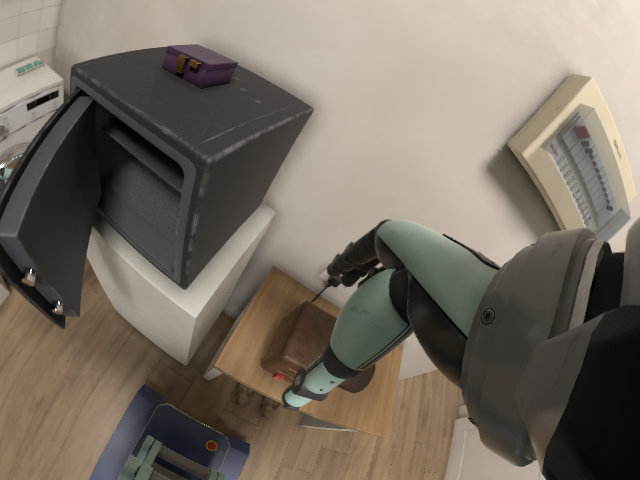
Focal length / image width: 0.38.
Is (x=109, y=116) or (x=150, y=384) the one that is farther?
(x=150, y=384)

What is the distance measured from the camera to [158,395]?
69.5cm

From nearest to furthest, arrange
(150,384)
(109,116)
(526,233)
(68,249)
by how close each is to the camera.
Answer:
1. (68,249)
2. (109,116)
3. (526,233)
4. (150,384)

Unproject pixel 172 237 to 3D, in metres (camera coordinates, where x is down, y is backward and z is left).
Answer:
(-0.005, -0.408, 0.284)

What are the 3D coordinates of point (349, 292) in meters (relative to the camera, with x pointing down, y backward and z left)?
(0.168, -0.762, -0.095)

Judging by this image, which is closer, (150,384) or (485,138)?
(485,138)

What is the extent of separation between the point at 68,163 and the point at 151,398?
93.8 cm

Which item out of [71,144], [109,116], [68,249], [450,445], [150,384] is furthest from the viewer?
[450,445]

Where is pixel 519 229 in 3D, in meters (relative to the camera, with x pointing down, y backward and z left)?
(-0.025, -0.449, -0.484)

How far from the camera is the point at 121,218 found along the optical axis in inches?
14.27

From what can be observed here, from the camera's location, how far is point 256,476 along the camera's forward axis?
0.718 meters

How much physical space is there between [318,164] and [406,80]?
0.865ft

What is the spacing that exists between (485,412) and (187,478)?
42.29 inches

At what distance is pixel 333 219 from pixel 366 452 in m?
1.391

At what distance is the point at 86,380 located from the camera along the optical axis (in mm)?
575

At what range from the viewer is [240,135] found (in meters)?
0.246

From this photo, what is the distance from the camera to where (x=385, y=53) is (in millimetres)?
339

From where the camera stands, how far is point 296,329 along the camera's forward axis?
20.08 inches

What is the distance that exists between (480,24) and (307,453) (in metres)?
1.656

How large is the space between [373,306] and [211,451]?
1.018 m

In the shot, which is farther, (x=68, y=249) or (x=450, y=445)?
(x=450, y=445)

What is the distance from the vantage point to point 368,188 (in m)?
0.526

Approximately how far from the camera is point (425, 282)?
72 millimetres
